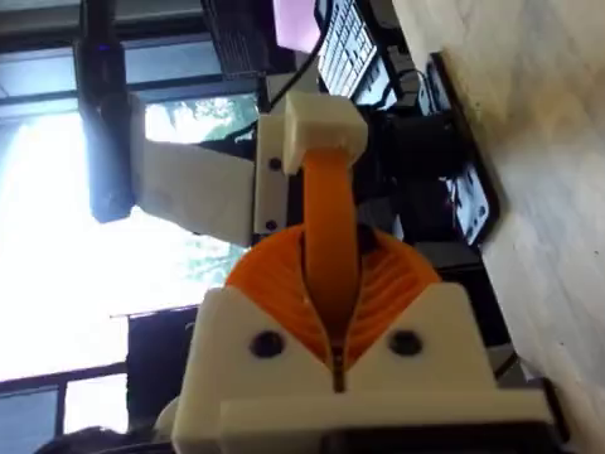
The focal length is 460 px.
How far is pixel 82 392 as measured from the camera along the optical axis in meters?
2.33

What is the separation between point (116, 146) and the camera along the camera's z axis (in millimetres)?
316

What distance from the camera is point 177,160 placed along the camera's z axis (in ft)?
1.05

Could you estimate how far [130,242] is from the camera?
2861mm

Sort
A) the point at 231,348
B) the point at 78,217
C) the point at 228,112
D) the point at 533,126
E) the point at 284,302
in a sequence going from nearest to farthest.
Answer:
1. the point at 231,348
2. the point at 284,302
3. the point at 533,126
4. the point at 78,217
5. the point at 228,112

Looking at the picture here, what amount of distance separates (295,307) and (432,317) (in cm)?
4.6

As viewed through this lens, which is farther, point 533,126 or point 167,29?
point 167,29

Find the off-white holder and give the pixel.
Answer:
(310, 133)

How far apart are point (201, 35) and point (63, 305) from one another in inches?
92.60

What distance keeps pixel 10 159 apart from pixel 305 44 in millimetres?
2251

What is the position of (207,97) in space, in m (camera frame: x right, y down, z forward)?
(-0.768, -1.050, 3.777)

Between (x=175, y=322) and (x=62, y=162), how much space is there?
1830 mm

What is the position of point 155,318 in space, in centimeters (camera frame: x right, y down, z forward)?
(-62.8, 39.3, 202.3)

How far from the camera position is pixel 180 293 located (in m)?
2.69

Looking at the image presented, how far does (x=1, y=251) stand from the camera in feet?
9.34

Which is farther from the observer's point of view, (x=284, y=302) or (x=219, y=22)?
(x=219, y=22)

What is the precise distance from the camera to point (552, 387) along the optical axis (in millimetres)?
335

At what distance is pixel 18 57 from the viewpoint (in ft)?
11.88
